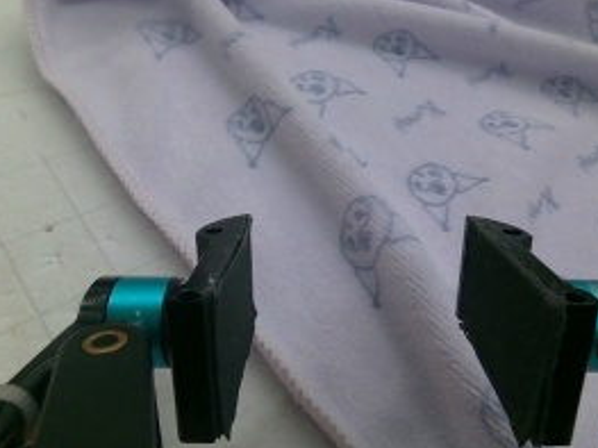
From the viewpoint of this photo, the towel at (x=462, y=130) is 19 cm away.
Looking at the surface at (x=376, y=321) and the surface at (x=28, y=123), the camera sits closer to the surface at (x=376, y=321).
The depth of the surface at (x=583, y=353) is 7 cm.
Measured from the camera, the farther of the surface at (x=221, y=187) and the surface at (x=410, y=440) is the surface at (x=221, y=187).
